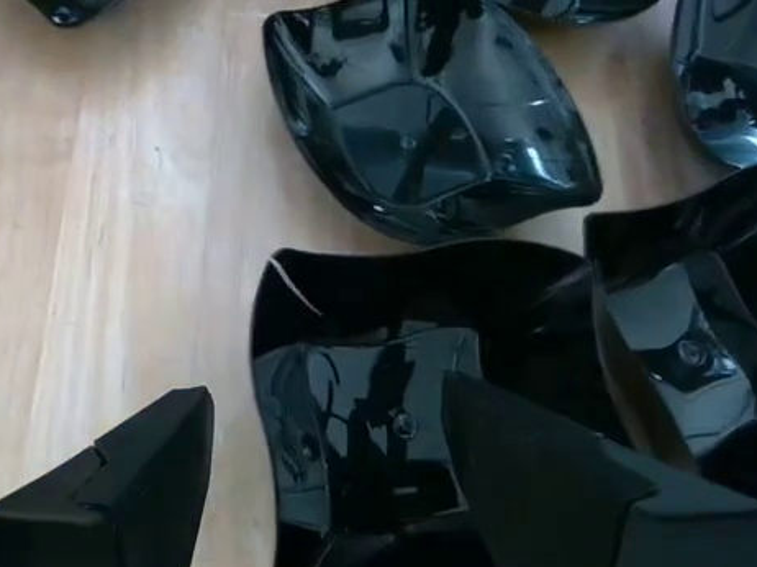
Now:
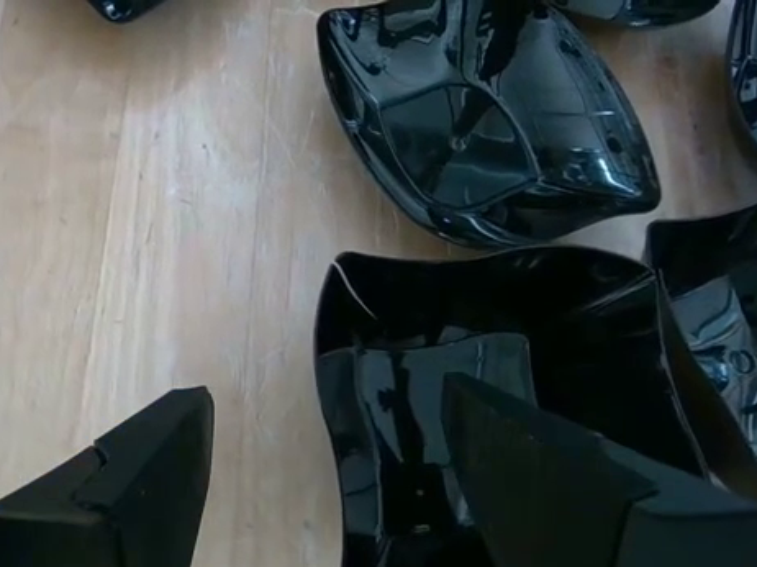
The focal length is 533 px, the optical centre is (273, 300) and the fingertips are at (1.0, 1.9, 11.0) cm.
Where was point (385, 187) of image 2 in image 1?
[330, 185]
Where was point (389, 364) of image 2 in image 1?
[332, 361]
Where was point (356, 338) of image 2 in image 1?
[301, 335]
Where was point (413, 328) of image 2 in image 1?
[362, 324]
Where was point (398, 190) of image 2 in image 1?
[348, 189]
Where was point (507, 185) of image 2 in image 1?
[457, 182]
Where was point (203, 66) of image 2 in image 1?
[157, 69]
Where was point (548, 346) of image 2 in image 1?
[491, 339]
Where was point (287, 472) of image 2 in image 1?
[235, 469]
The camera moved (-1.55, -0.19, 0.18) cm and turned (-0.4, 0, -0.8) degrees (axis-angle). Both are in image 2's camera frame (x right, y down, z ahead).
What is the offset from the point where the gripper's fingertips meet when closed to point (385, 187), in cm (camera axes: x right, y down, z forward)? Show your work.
Same point in image 1: (330, 185)
Lens distortion: small
With the camera's turn undone = (330, 185) rotated by (0.4, 0, 0.8) degrees = (332, 182)
Shift in x = 332 - 385 = -53 px
Pixels from centre = 332 - 273 = 59 px
Depth = (focal length × move right - pixels from centre × move ahead) / shift = (533 × (-1.55) - 59 × 0.18) / (-53) = (-826.15 - 10.62) / (-53) = -836.77 / (-53) = 15.8 cm
Right of the camera = (x - centre x) × depth / focal length = (385 - 273) × 15.8 / 533 = 3.3 cm
Down from the camera = (y - centre y) × depth / focal length = (187 - 300) × 15.8 / 533 = -3.3 cm
From the fingertips = (right, down, depth) - fingertips = (3.3, -3.3, 15.8) - (1.0, 1.9, 11.0) = (2.3, -5.2, 4.8) cm
Between the fingers? no
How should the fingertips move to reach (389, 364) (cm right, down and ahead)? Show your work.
Same point in image 1: (332, 361)
Lens distortion: small
With the camera's turn undone = (332, 361) rotated by (0.4, 0, 0.8) degrees = (331, 358)
Shift in x = 331 - 389 = -58 px
Pixels from centre = 331 - 273 = 58 px
Depth = (focal length × move right - pixels from centre × move ahead) / shift = (533 × (-1.55) - 58 × 0.18) / (-58) = (-826.15 - 10.44) / (-58) = -836.59 / (-58) = 14.4 cm
Right of the camera = (x - centre x) × depth / focal length = (389 - 273) × 14.4 / 533 = 3.1 cm
Down from the camera = (y - centre y) × depth / focal length = (364 - 300) × 14.4 / 533 = 1.7 cm
From the fingertips = (right, down, depth) - fingertips = (3.1, 1.7, 14.4) - (1.0, 1.9, 11.0) = (2.1, -0.2, 3.4) cm
Between the fingers? no
